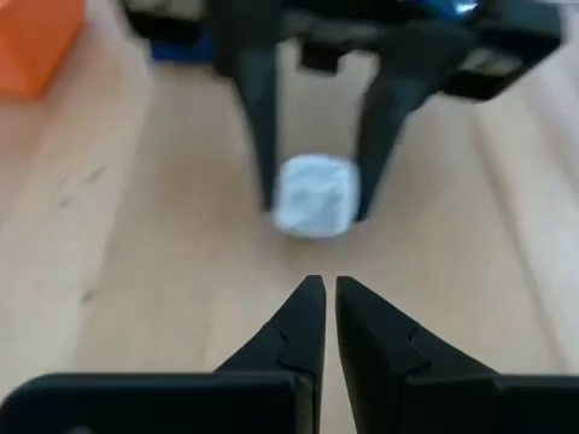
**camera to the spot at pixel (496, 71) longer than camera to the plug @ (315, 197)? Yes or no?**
Yes.

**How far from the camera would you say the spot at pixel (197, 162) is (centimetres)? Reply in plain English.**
Looks like 19.6 centimeters.

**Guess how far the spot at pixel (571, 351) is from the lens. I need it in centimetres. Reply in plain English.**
15.7 centimeters.

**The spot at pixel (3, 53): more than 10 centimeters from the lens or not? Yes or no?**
Yes.

